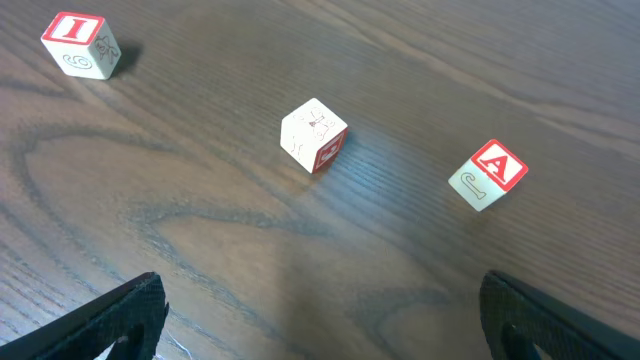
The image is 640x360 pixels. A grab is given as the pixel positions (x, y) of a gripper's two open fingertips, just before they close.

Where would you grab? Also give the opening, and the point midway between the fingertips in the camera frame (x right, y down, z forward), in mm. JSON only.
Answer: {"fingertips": [[423, 161], [530, 206]], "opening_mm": 78, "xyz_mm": [110, 4, 222]}

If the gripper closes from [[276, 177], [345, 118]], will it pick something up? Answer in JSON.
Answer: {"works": true}

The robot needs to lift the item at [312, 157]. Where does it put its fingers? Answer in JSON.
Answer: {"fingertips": [[283, 105], [340, 188]]}

